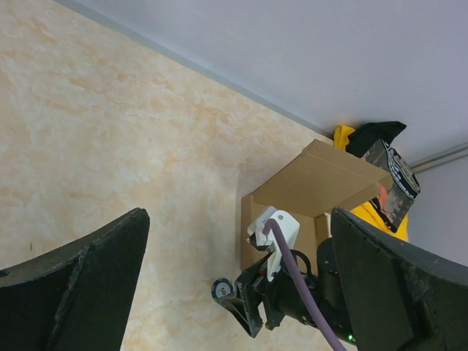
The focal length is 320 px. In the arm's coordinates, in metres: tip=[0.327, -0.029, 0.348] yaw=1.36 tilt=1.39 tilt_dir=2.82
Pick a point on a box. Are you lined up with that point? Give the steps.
Box: pixel (327, 180)
Going straight down, the gripper lands at: (92, 294)
Error right in the image ≈ 0.324 m
Error up in the image ≈ 0.201 m
Image right, in the arm's axes = (cos(yaw), sin(yaw)) = (cos(1.36), sin(1.36)) = (0.209, 0.978)
Image up, in the arm's axes = (-sin(yaw), cos(yaw)) = (-0.978, 0.209)
Move = error right × image right + error up × image up = 0.324 × (0.209, 0.978) + 0.201 × (-0.978, 0.209) = (-0.129, 0.359) m
New position = tip + move = (0.327, -0.029) + (-0.129, 0.359) = (0.198, 0.330) m
Length of the move = √((-0.129)² + 0.359²) = 0.381 m
Lined up (within 0.02 m)? 0.381 ≥ 0.02, so no
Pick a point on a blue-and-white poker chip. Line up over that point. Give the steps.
Blue-and-white poker chip: pixel (221, 287)
Going straight down, the gripper lands at: (92, 294)
Error right in the image ≈ 0.187 m
Error up in the image ≈ 0.027 m
Image right, in the arm's axes = (cos(yaw), sin(yaw)) = (cos(1.36), sin(1.36)) = (0.209, 0.978)
Image up, in the arm's axes = (-sin(yaw), cos(yaw)) = (-0.978, 0.209)
Move = error right × image right + error up × image up = 0.187 × (0.209, 0.978) + 0.027 × (-0.978, 0.209) = (0.013, 0.189) m
New position = tip + move = (0.327, -0.029) + (0.013, 0.189) = (0.340, 0.160) m
Length of the move = √(0.013² + 0.189²) = 0.189 m
Lined up already (within 0.02 m)? 0.189 ≥ 0.02, so no
